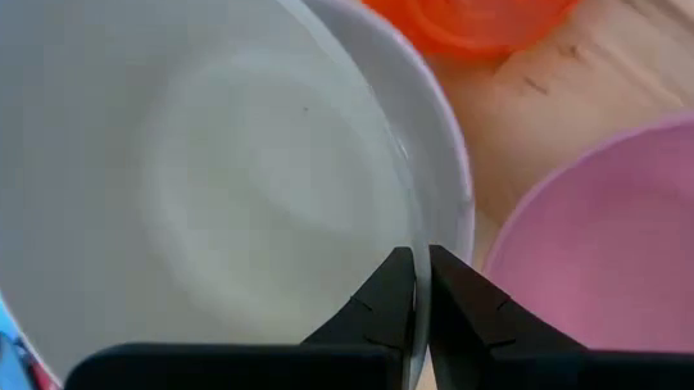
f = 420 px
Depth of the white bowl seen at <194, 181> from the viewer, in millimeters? Around 162 mm.
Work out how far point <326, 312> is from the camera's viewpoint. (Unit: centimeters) Around 15.5 cm.
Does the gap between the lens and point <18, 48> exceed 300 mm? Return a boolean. False
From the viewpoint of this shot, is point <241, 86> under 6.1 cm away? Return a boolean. False
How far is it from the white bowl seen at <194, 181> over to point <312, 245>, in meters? Around 0.052 m.
